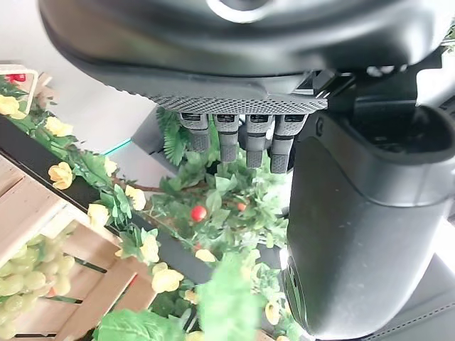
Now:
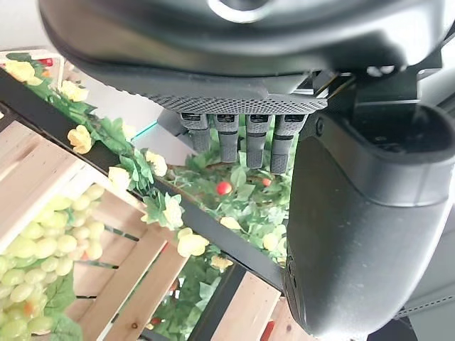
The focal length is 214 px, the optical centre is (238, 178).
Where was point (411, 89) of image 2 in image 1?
on the gripper
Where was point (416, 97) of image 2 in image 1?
on the gripper
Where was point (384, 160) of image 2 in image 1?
on the gripper
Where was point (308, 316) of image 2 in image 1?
on the gripper
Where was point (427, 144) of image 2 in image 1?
on the gripper
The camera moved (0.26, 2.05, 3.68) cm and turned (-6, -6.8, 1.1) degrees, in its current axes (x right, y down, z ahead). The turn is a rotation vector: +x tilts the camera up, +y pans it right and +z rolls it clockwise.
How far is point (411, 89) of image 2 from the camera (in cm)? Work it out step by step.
In image 1: it moves with the camera, so can't triangulate
Estimated depth ≈ 5.6 cm
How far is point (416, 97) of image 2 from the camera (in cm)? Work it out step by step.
In image 1: it moves with the camera, so can't triangulate
Estimated depth ≈ 5.7 cm
